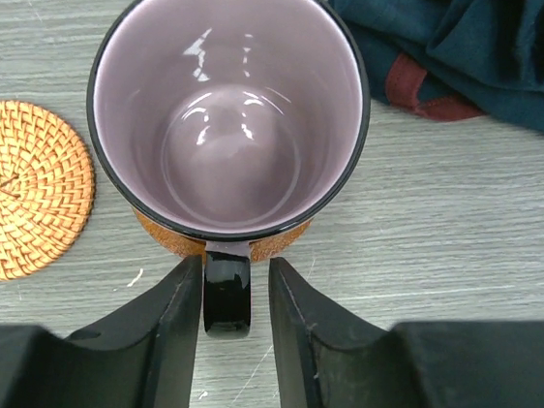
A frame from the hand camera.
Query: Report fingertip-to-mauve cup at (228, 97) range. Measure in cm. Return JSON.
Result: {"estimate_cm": 6.5}
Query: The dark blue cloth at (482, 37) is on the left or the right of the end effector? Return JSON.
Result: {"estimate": "right"}
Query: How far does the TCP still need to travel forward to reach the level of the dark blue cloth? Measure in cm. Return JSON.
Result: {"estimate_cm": 8.0}
